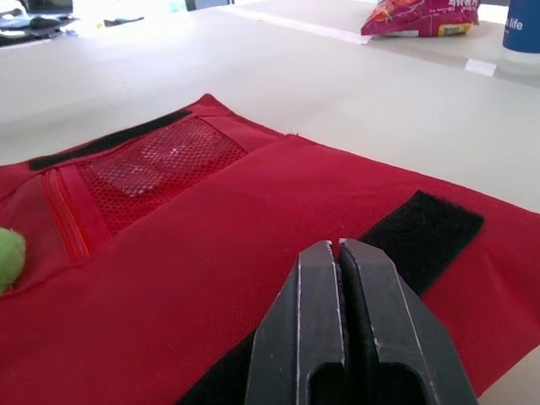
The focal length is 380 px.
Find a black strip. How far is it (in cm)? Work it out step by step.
Position in the image: (120, 137)
Opposite edges: (29, 168), (190, 114)
Apparent size = √((190 − 29)² + (168 − 114)²) = 170 px
Real size ≈ 12.4 cm
Depth = focal length × real size ÷ apparent size = 380 × 12.4 ÷ 170 = 27.7 cm
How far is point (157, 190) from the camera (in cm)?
23.2
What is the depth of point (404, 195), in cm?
14.8
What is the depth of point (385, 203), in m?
0.147
